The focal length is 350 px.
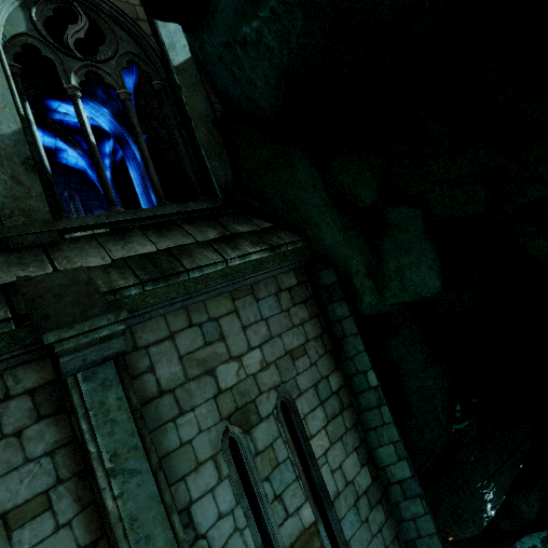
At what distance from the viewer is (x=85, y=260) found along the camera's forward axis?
15.1 feet

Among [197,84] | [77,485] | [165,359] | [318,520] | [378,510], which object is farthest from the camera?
[197,84]

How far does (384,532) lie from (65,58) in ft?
31.6

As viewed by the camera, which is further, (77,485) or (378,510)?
(378,510)

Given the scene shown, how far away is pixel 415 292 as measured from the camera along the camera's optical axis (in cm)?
595

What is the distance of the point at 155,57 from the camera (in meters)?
6.82

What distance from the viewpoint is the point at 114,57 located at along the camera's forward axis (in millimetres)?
6434

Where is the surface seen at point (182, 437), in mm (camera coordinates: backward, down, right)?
(-4549, 2029, -1112)

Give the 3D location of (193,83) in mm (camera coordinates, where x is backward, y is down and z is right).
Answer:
(-6818, -3810, -1574)

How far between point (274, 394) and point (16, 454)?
3.06 m

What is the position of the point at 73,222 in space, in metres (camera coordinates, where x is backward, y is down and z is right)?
(-4.97, -0.72, -2.74)

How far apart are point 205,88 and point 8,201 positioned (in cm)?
416

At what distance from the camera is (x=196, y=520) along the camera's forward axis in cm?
442

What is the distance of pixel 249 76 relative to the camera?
4985 millimetres

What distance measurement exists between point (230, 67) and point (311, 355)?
494 cm

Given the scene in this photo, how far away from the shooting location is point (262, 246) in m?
5.77

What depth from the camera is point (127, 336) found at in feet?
14.7

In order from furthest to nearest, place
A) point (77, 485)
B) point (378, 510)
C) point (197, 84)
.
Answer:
point (197, 84)
point (378, 510)
point (77, 485)

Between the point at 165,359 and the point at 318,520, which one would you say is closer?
the point at 165,359

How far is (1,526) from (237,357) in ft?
9.28

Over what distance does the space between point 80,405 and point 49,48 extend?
5.79m

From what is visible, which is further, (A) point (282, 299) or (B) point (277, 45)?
(A) point (282, 299)

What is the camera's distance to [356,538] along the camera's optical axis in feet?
18.4
